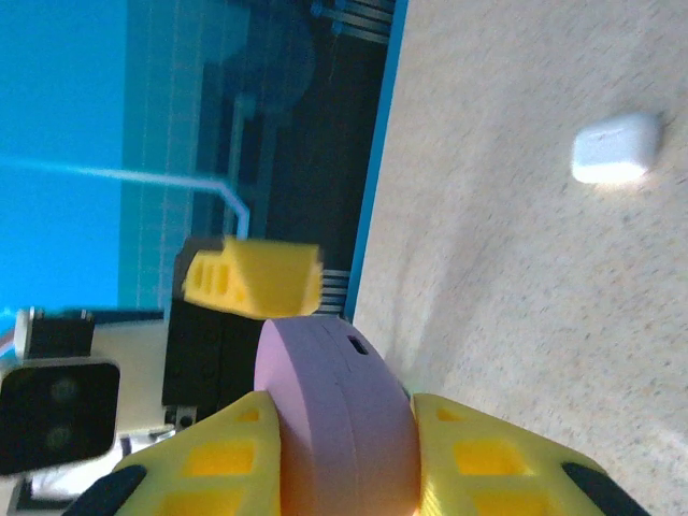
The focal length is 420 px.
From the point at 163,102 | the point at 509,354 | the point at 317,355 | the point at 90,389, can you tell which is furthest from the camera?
the point at 163,102

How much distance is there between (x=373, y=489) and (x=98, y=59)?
74.2 centimetres

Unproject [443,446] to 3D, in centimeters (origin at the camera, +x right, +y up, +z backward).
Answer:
(1.6, -3.0, -6.8)

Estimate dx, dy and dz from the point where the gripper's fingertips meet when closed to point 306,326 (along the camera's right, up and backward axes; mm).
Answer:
(-10, 20, -1)

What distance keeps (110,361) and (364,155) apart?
26.44 inches

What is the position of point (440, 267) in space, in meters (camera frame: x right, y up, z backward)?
(0.118, -0.006, -0.525)

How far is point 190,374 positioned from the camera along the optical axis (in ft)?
0.632

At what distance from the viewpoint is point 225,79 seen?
67.8cm

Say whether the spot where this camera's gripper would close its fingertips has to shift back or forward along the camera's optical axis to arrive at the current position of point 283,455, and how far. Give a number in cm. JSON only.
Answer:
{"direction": "back", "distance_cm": 2.2}

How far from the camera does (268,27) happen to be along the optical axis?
677 millimetres

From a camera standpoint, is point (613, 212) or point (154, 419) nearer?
point (154, 419)

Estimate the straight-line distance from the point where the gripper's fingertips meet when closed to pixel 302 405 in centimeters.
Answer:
2.4

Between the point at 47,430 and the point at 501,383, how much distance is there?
1.209ft

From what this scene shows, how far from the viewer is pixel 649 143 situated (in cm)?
27.8

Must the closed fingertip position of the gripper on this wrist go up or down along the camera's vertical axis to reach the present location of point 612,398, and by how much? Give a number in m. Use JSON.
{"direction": "down", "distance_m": 0.064}

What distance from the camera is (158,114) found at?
2.169ft

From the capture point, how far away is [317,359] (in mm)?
83

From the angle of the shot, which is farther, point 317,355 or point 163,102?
point 163,102

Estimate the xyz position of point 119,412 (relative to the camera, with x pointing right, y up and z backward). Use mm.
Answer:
(-101, -67, -187)

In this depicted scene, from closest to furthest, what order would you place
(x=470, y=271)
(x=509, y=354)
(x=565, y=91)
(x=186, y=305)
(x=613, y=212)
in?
1. (x=186, y=305)
2. (x=613, y=212)
3. (x=565, y=91)
4. (x=509, y=354)
5. (x=470, y=271)

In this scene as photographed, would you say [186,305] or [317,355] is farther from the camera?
[186,305]

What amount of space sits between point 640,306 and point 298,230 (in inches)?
22.99

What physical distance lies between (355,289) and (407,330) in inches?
9.93

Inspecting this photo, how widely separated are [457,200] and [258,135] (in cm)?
38.4

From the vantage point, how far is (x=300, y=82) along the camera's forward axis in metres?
0.715

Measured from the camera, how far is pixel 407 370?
578mm

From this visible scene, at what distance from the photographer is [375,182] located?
75.3 centimetres
